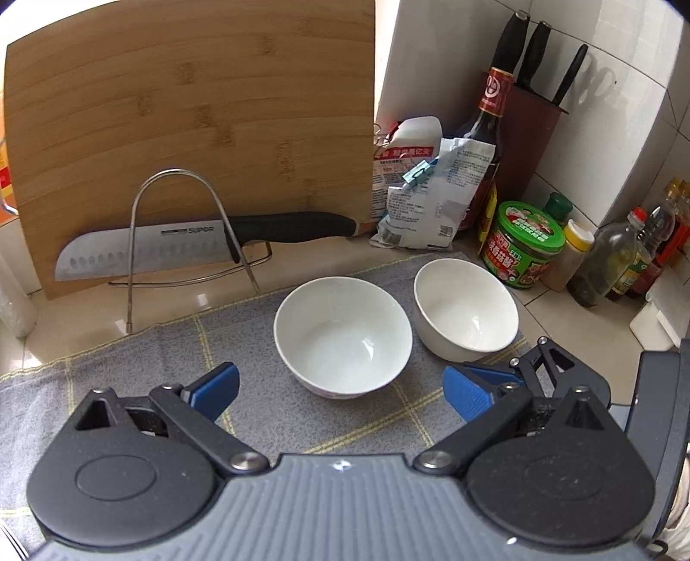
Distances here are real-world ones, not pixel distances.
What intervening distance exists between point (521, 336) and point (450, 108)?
1.044ft

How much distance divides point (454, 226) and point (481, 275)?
0.086 meters

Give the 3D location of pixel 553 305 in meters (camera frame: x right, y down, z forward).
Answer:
(0.298, 0.021, 0.379)

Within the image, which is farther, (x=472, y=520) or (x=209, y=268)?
(x=209, y=268)

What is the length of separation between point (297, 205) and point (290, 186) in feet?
0.067

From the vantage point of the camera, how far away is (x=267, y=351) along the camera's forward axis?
279 mm

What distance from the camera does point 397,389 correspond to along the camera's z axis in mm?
272

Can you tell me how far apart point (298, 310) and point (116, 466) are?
0.743 ft

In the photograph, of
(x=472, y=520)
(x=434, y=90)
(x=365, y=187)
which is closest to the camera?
(x=472, y=520)

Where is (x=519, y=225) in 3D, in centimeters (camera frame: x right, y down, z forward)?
(22.1, -8.0, 35.0)

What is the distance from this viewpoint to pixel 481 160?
1.062 ft

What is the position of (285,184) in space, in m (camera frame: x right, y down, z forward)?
(-0.051, -0.097, 0.280)

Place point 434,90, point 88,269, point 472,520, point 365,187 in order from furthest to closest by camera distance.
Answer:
point 434,90 > point 365,187 > point 88,269 > point 472,520

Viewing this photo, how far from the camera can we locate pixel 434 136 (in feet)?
1.172

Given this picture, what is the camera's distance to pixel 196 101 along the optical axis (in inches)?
8.12

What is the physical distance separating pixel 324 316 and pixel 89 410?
0.233 meters

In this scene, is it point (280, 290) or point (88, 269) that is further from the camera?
point (280, 290)

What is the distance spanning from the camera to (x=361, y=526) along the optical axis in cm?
3.9

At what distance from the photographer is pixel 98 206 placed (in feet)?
0.663

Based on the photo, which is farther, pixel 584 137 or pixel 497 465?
pixel 584 137

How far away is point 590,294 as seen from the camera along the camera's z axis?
375mm

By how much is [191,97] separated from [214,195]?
0.088 metres

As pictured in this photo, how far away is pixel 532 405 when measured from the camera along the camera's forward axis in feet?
0.286
